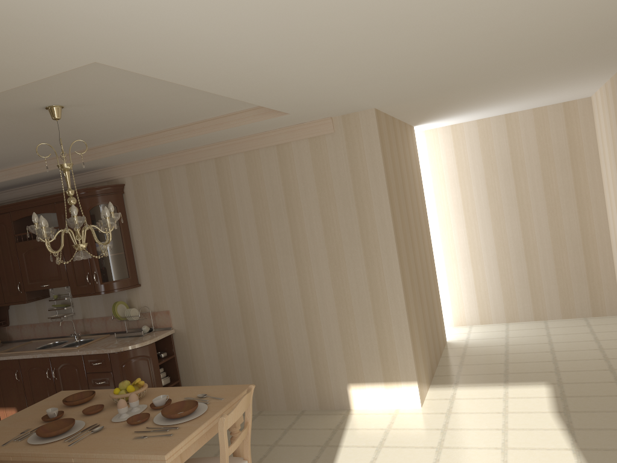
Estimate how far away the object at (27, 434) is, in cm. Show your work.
Edges: (15, 439), (38, 427)
True span ≈ 14.7 cm
Span in pixels = √((38 − 15)² + (439 − 427)²) = 26 px
Focal length ≈ 530 px
Depth = focal length × true span / span in pixels = 530 × 14.7 / 26 = 299.7 cm
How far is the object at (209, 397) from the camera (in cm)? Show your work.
Edges: (197, 396), (223, 398)
True span ≈ 15.5 cm
Span in pixels = √((223 − 197)² + (398 − 396)²) = 26 px
Depth = focal length × true span / span in pixels = 530 × 15.5 / 26 = 316.0 cm
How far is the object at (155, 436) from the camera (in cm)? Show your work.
Edges: (134, 437), (172, 434)
True span ≈ 19.6 cm
Span in pixels = √((172 − 134)² + (437 − 434)²) = 38 px
Depth = focal length × true span / span in pixels = 530 × 19.6 / 38 = 273.4 cm
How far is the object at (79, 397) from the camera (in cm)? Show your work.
Edges: (63, 399), (95, 394)
True span ≈ 21.2 cm
Span in pixels = √((95 − 63)² + (399 − 394)²) = 32 px
Depth = focal length × true span / span in pixels = 530 × 21.2 / 32 = 351.1 cm
